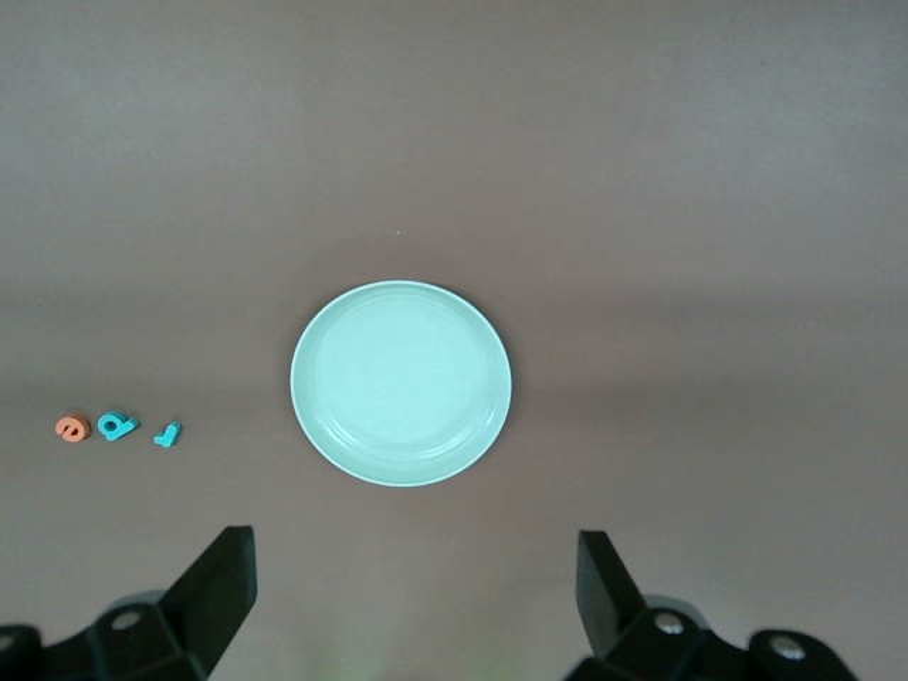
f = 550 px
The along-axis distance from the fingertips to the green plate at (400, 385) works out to 35 centimeters.
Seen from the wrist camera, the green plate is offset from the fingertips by 4 centimeters to the left.
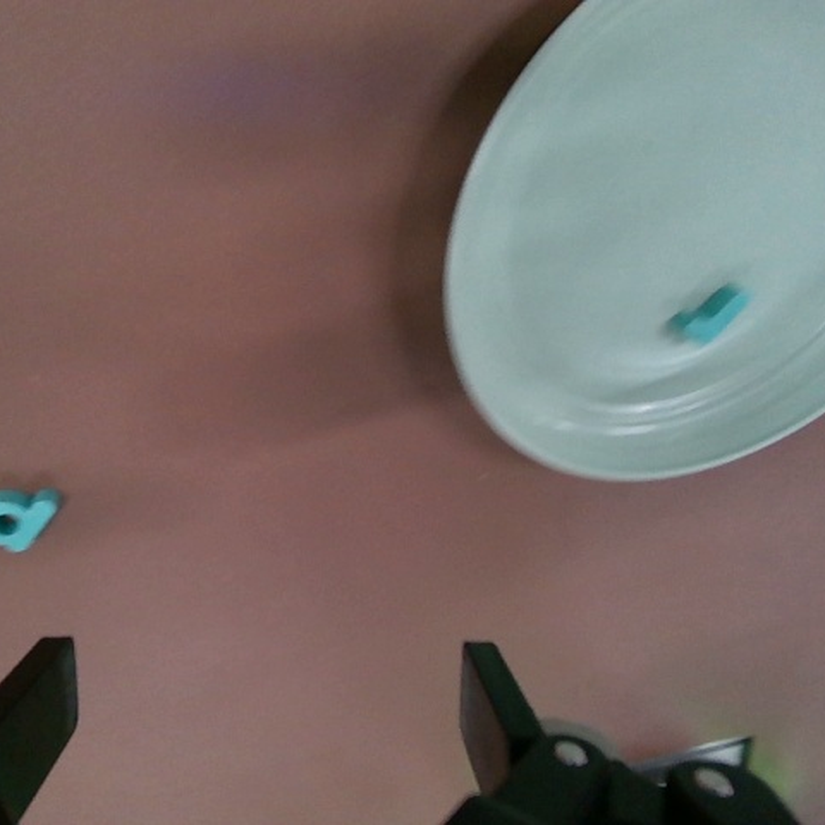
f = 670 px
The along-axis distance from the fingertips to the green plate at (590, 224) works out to 9 centimeters.
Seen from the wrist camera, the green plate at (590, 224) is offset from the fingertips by 11 centimeters to the right.
